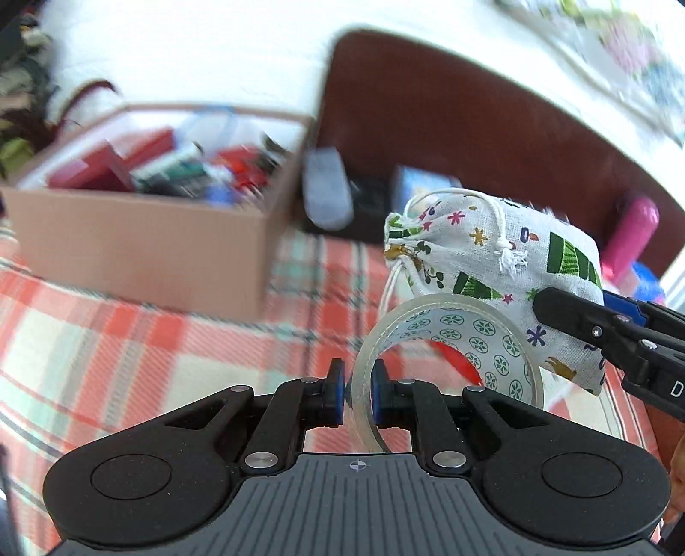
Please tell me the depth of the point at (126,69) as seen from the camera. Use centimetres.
Around 29.1cm.
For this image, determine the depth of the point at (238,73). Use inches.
The depth is 13.1in.
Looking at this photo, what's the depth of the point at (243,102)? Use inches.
It's roughly 14.3in from the lens.
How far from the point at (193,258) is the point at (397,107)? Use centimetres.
About 30.7cm, straight-line.
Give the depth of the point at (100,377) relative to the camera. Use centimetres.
It's about 20.0cm away.
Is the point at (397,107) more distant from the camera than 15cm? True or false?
True.
